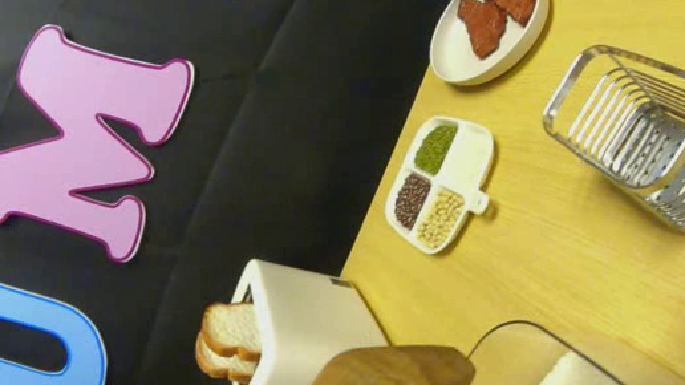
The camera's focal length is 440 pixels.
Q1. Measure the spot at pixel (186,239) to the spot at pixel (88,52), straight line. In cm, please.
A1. 39.3 centimetres or so.

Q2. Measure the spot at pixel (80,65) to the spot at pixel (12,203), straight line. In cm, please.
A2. 28.0 centimetres or so.

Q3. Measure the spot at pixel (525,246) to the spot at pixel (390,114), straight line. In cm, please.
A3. 45.3 centimetres or so.

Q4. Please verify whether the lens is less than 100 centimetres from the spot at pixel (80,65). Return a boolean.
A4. True

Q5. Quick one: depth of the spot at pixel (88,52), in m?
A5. That's 0.567 metres.

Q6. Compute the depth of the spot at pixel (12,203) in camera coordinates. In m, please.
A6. The spot at pixel (12,203) sits about 0.549 metres away.

